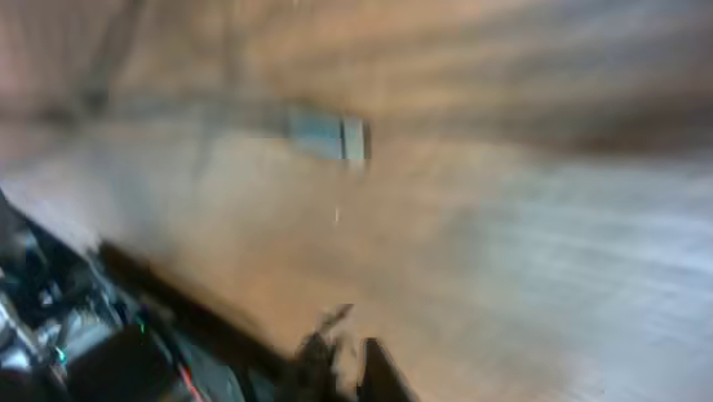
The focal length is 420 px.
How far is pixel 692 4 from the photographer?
3.10 inches

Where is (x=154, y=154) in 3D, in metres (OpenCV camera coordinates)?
(-0.122, -0.028, 0.252)

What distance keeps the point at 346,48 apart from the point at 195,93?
0.10 metres

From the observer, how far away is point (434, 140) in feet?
0.42

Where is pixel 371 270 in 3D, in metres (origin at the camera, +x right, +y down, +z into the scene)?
(0.006, 0.029, 0.174)

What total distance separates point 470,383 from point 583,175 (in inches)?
3.98

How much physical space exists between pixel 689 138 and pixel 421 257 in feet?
0.28

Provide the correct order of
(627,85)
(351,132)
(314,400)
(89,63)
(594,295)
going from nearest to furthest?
(314,400), (627,85), (594,295), (351,132), (89,63)

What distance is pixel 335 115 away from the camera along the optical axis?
5.78 inches

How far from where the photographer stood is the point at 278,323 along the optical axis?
0.25 m

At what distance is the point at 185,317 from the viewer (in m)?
0.36

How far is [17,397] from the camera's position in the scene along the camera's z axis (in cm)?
23.7

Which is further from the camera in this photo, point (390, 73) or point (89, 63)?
point (89, 63)

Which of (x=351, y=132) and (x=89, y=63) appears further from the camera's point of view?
(x=89, y=63)

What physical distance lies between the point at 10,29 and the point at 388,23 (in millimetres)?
340

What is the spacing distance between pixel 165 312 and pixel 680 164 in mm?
313

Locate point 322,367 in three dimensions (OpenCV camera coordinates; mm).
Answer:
(-6, 30, 74)

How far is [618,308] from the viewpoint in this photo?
0.376 ft

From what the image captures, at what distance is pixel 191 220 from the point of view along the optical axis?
26.1cm

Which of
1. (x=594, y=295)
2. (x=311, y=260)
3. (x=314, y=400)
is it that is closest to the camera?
(x=314, y=400)

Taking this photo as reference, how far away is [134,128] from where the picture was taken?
0.25 meters

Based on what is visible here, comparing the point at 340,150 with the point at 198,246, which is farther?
the point at 198,246

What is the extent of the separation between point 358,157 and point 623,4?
0.09 m
